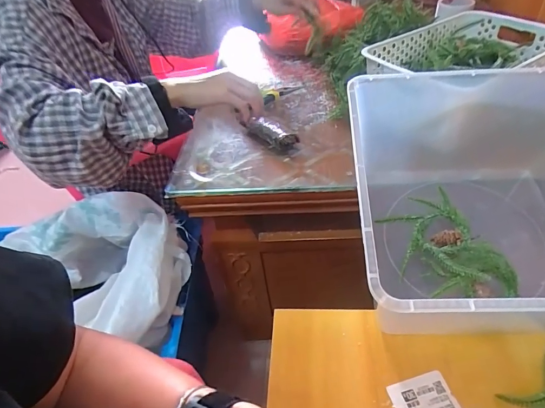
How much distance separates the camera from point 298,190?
53.3cm

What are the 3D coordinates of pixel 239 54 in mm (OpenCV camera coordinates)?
(-87, -404, 1007)

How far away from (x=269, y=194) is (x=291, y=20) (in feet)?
1.621

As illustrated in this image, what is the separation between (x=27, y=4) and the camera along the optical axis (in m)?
0.578

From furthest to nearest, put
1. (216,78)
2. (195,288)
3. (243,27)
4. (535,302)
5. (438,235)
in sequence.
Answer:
(195,288), (243,27), (216,78), (438,235), (535,302)

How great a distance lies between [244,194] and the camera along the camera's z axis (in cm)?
54.4

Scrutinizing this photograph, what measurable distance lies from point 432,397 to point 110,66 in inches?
30.16

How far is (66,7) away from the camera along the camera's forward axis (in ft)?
2.144

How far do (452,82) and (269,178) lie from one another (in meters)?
0.277

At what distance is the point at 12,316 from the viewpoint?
0.225 metres

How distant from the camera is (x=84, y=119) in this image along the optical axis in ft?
1.657

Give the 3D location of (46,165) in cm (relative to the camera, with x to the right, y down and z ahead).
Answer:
(-31.2, -5.2, 51.7)

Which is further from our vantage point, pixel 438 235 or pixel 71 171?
pixel 71 171

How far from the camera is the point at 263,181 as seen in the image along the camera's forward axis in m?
0.554

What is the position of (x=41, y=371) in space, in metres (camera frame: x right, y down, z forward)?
(-0.151, 0.111, 0.235)

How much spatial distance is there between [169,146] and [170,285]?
0.994ft

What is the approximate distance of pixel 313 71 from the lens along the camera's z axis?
0.846 meters

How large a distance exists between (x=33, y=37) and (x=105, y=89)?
0.612 feet

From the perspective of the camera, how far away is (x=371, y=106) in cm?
46.7

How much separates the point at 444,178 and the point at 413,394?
0.994 ft

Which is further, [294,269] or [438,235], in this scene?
[294,269]

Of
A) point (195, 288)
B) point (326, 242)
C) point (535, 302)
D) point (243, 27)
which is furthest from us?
point (195, 288)

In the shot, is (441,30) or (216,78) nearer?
(216,78)
